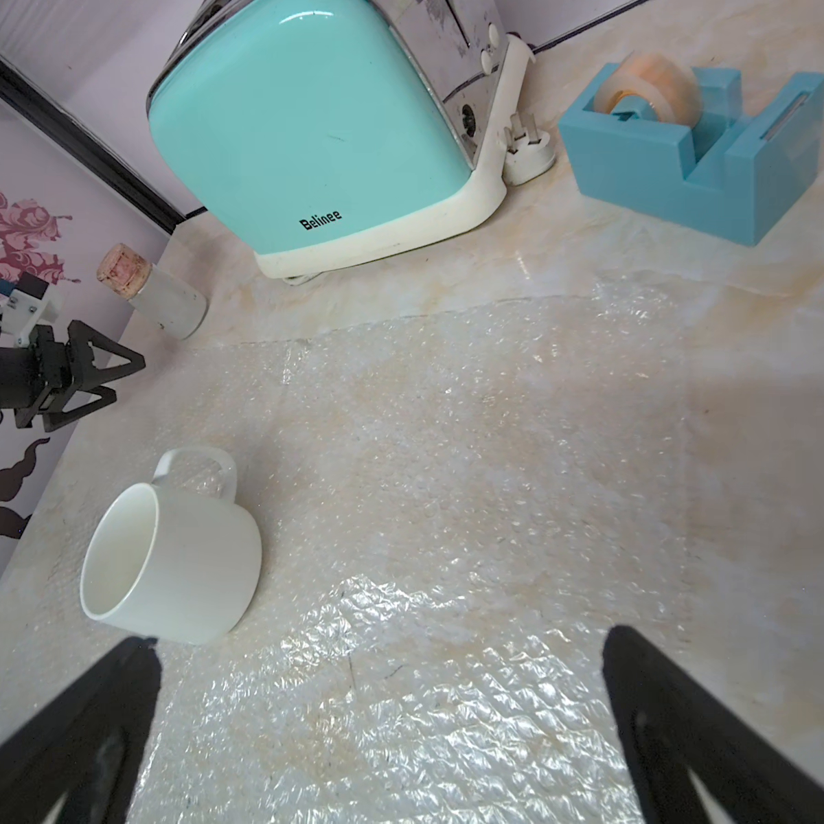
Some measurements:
Question: Horizontal alignment with the mug requires moving which way, left or right?
Answer: Left.

Question: Horizontal alignment with the teal tape dispenser requires moving which way, left or right?
Answer: Right.

Question: Horizontal alignment with the bubble wrap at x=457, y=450 requires moving which way, left or right?
Answer: Right.

